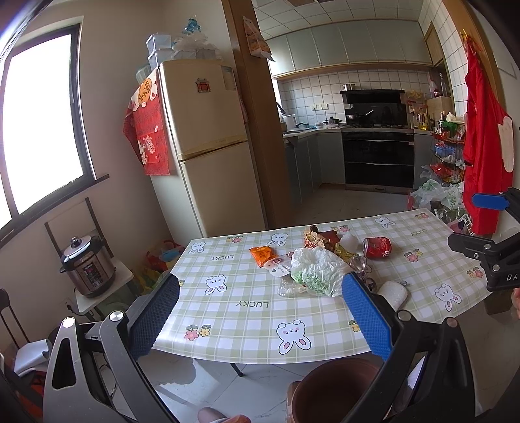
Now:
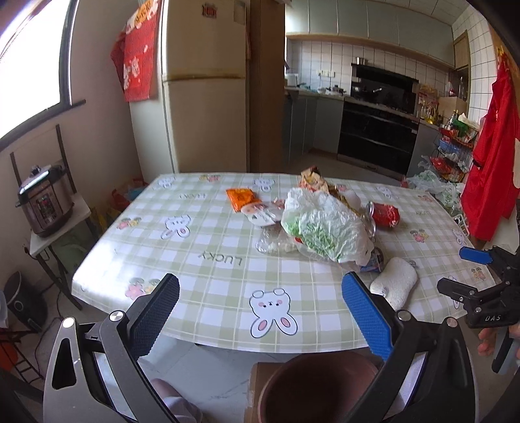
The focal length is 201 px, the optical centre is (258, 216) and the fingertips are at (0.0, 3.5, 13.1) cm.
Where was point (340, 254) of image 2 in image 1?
[332, 291]
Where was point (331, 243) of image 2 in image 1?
[325, 285]
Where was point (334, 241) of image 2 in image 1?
[327, 283]
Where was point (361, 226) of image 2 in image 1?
[347, 269]
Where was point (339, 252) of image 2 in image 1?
[332, 290]
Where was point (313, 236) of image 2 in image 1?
[312, 282]
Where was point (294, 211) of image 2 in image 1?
[298, 267]
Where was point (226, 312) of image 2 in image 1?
[260, 340]
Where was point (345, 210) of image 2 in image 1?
[334, 259]
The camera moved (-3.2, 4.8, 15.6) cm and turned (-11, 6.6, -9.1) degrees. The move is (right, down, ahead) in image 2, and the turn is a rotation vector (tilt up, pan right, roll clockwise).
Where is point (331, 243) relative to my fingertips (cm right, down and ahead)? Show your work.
Same point in image 1: (325, 285)
Lens distortion: small
With the camera's turn undone = (325, 285) rotated by (11, -6.6, 9.1) degrees = (290, 250)
Parallax in x = 290 - 331 = -41 px
Pixels from centre = 290 - 258 = 32 px
Depth = (focal length * move right - pixels from centre * move ahead) / parallax = (201 * (-3.2) - 32 * 15.6) / (-41) = (-643.2 - 499.2) / (-41) = -1142.4 / (-41) = 27.9 cm
Right of the camera: about 10.8 cm
Down from the camera: about 4.0 cm
From the fingertips = (right, down, depth) - fingertips = (10.8, 4.0, 27.9) - (0.0, 3.5, 13.1) = (10.8, 0.5, 14.8) cm
If I closed now, would that point be between the fingertips? no
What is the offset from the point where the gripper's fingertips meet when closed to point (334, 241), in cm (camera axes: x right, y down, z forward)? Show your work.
Same point in image 1: (327, 283)
Lens distortion: small
With the camera's turn undone = (327, 283) rotated by (11, -6.6, 9.1) degrees = (292, 248)
Parallax in x = 292 - 334 = -42 px
Pixels from centre = 292 - 258 = 34 px
Depth = (focal length * move right - pixels from centre * move ahead) / parallax = (201 * (-3.2) - 34 * 15.6) / (-42) = (-643.2 - 530.4) / (-42) = -1173.6 / (-42) = 27.9 cm
Right of the camera: about 11.3 cm
Down from the camera: about 3.7 cm
From the fingertips = (right, down, depth) - fingertips = (11.3, 3.7, 27.9) - (0.0, 3.5, 13.1) = (11.3, 0.2, 14.8) cm
If I closed now, would that point be between the fingertips? no
